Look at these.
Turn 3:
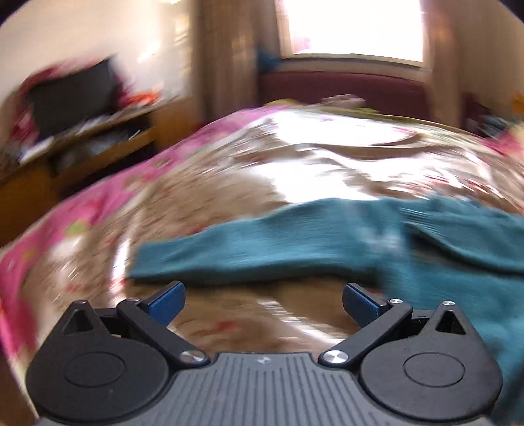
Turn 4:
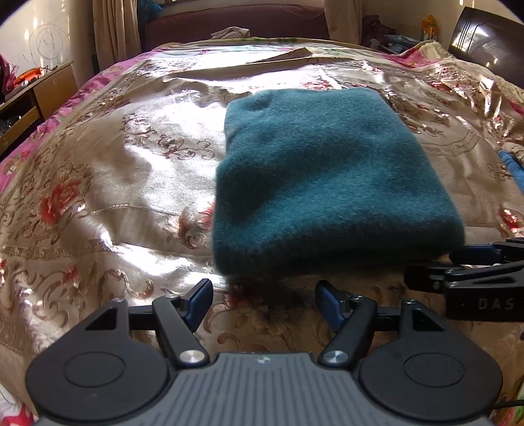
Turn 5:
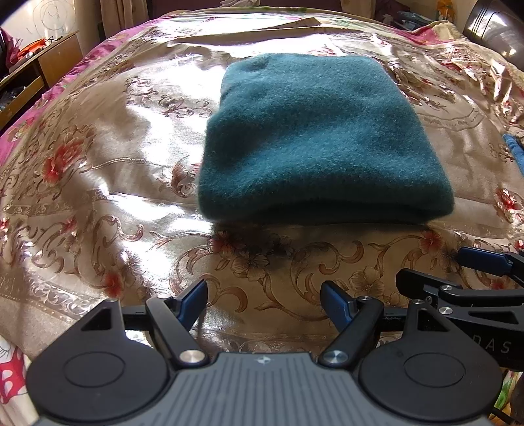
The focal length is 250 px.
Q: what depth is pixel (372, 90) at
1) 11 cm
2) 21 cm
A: 2)
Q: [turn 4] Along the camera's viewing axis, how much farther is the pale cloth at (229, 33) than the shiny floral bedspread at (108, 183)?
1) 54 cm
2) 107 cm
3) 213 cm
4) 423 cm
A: 2)
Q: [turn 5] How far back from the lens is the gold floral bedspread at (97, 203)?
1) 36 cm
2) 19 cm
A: 2)
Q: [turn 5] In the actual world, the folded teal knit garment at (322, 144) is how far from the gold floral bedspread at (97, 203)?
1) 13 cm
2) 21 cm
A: 2)
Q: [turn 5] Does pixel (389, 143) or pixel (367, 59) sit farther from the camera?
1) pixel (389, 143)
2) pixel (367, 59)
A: 2)
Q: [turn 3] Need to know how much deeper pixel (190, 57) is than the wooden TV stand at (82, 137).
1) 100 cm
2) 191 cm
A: 1)
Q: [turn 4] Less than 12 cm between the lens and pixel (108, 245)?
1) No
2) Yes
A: 1)
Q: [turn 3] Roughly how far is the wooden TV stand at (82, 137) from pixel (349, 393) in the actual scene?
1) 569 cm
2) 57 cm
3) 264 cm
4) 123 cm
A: 4)
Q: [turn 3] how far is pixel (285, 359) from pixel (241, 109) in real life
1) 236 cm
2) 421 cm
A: 1)
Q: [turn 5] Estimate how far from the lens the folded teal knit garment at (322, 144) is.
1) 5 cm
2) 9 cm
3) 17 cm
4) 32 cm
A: 3)
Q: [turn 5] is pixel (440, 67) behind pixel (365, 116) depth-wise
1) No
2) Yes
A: 2)
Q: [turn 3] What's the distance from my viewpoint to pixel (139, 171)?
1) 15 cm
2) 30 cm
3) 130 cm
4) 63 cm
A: 4)
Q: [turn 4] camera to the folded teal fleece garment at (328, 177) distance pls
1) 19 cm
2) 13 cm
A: 1)
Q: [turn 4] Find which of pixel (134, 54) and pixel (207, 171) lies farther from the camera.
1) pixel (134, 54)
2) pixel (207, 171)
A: 1)
